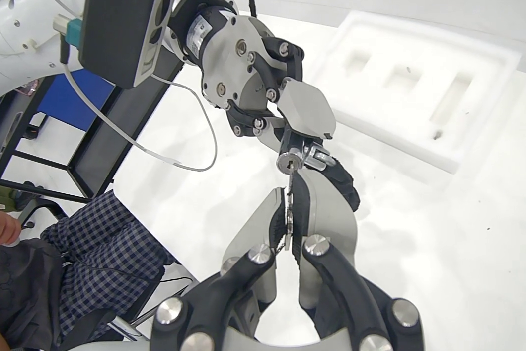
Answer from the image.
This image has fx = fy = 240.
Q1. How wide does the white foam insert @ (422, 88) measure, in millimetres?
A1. approximately 212 mm

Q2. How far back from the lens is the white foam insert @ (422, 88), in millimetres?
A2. approximately 369 mm

